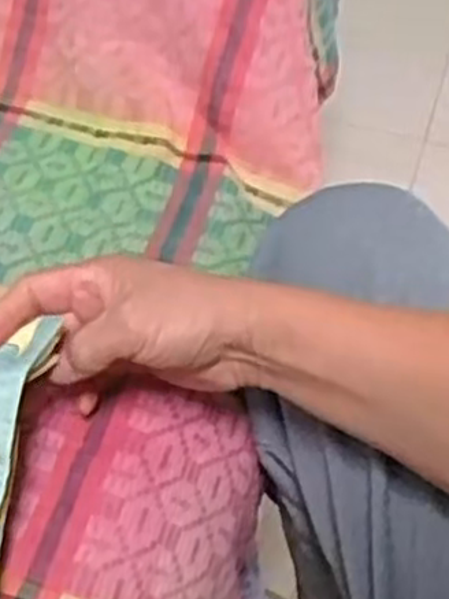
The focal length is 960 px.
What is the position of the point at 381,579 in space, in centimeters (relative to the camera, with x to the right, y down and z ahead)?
(8.2, 14.7, 50.3)

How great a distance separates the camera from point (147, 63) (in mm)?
694

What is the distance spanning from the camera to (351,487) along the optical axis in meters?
0.523

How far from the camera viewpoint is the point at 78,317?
1.668 ft

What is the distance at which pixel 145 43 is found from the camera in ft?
2.274

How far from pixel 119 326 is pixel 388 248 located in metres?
0.161

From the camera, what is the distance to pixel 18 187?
2.126 ft

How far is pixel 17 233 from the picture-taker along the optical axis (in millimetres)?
618

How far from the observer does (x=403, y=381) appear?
1.497ft

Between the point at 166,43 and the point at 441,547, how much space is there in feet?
1.309

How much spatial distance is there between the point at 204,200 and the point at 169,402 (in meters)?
0.157

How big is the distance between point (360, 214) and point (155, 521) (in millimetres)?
205

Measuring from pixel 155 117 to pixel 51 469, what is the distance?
0.926ft

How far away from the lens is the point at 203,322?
0.472m

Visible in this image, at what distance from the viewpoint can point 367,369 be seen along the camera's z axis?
463 millimetres

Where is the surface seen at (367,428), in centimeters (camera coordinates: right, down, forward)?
(6.9, 6.3, 47.1)

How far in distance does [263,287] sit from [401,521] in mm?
144

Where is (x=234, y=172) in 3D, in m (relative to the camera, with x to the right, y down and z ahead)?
(0.007, -0.087, 0.674)
